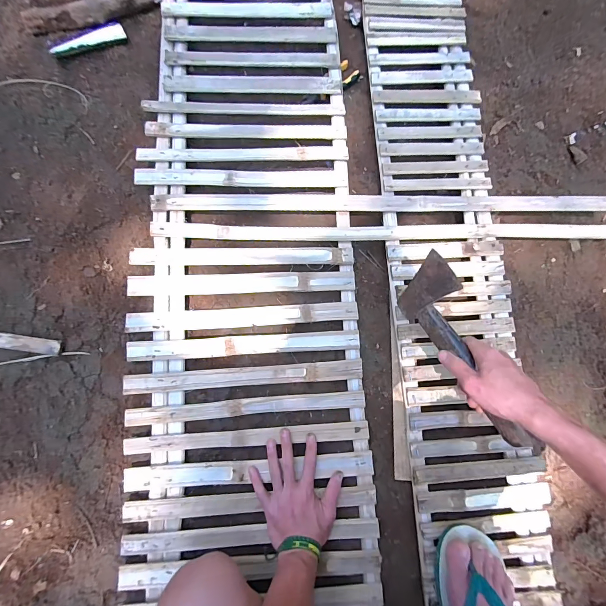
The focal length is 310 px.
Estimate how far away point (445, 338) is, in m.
0.42
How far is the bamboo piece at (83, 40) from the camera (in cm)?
66.3
